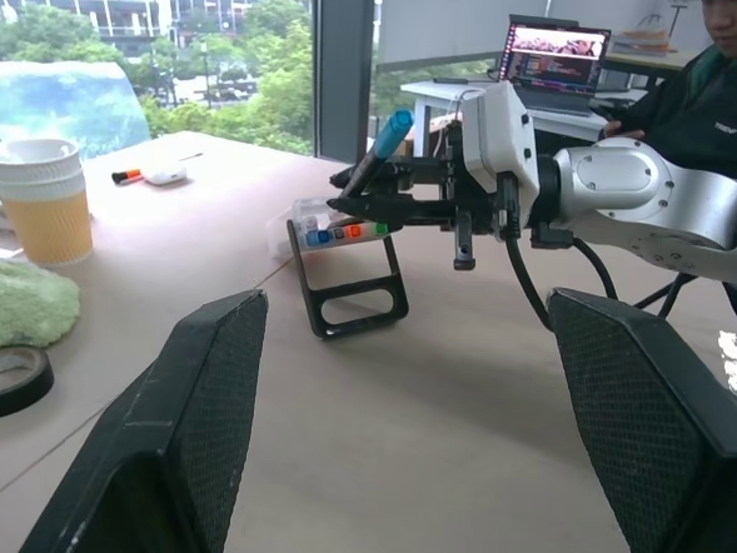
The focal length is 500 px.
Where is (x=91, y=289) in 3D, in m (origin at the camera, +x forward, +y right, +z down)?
(0.406, -0.229, 0.011)

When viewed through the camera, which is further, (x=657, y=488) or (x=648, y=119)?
(x=648, y=119)

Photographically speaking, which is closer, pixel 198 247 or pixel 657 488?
pixel 657 488

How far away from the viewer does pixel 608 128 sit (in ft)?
3.29

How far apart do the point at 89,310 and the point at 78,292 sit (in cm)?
1.7

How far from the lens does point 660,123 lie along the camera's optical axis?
1045 millimetres

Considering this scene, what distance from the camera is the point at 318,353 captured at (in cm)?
35.4

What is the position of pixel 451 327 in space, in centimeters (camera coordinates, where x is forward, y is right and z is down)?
(38.8, 6.4, 4.0)

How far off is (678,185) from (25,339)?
0.42 metres

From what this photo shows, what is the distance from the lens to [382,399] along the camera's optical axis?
31.7 cm

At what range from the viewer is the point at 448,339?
1.230 feet

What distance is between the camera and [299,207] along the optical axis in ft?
1.21

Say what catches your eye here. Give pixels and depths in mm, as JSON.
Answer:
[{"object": "pen holder", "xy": [347, 273], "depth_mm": 440}, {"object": "blue-capped pen", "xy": [386, 140], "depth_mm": 262}]

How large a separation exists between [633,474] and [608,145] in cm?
26.1

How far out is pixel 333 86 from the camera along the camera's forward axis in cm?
104.0

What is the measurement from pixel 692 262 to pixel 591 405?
0.26 meters

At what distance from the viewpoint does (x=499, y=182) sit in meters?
0.26

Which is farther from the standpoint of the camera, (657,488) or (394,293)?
(394,293)
